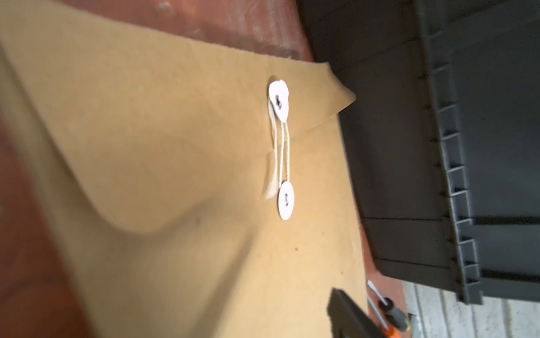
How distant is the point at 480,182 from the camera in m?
0.23

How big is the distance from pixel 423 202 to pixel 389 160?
0.179 ft

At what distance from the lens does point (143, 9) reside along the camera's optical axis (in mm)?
101

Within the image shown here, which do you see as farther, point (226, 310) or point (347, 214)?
point (347, 214)

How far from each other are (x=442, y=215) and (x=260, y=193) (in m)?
0.21

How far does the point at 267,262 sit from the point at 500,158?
8.54 inches

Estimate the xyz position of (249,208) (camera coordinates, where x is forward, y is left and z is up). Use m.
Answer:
(0.140, 0.014, -0.023)

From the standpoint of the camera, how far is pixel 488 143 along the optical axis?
0.21m

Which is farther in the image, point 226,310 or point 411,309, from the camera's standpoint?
point 411,309

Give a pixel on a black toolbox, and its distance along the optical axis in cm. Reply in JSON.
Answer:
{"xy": [455, 137], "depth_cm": 21.6}

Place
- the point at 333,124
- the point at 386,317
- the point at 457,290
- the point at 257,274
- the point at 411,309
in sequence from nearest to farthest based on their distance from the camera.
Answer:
the point at 257,274, the point at 333,124, the point at 457,290, the point at 386,317, the point at 411,309

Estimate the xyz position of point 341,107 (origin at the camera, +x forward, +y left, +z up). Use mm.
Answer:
(242, -72, 59)

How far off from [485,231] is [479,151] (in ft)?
0.27

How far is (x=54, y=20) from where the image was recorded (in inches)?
2.81

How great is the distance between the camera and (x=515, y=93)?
18.9 centimetres

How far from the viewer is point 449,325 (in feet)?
1.72

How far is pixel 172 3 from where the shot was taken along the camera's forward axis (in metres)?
0.12

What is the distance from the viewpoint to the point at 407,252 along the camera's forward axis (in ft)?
0.98
